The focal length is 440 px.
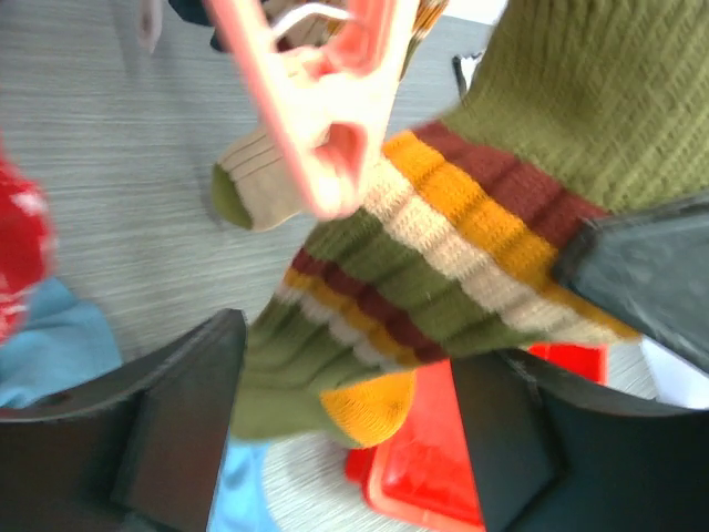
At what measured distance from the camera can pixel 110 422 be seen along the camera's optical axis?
66 mm

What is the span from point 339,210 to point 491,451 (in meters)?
0.068

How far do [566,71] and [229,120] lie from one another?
0.438m

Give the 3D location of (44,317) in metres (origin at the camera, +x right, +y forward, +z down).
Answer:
(-0.228, 0.316, 0.036)

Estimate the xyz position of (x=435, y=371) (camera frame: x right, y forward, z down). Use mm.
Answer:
(91, 495, 118)

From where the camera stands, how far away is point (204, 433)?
11.0 centimetres

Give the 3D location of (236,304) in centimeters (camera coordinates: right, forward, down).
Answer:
(-11.2, 41.0, 3.4)

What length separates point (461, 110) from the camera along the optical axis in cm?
9.7

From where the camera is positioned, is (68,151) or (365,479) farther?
(68,151)

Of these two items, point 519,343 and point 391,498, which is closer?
point 519,343

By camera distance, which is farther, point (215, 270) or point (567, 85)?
point (215, 270)

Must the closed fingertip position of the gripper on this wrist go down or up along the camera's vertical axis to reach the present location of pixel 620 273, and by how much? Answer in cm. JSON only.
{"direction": "up", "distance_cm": 1.7}

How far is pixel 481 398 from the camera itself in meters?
0.111

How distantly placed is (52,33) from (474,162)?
479mm

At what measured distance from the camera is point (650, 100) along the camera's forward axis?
0.074m

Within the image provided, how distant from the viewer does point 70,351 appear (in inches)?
11.46

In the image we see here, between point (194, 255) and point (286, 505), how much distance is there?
0.239 metres

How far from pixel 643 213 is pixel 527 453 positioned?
50mm

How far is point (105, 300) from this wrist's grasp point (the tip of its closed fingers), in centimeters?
29.0

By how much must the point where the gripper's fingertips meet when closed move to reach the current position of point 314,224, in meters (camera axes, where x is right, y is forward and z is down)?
(-0.042, 0.330, -0.066)

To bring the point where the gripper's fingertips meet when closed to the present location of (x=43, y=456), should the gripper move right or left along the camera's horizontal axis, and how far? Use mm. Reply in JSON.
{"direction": "left", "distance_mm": 35}

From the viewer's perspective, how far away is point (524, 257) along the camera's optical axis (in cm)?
8.3

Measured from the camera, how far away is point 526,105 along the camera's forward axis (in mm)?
88

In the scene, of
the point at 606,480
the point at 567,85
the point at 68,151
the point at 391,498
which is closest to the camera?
the point at 606,480

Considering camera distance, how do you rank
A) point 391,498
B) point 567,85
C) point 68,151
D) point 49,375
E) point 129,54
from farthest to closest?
1. point 129,54
2. point 68,151
3. point 391,498
4. point 49,375
5. point 567,85

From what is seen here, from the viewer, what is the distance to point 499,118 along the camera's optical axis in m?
0.091

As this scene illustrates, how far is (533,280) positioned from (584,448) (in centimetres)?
3.1
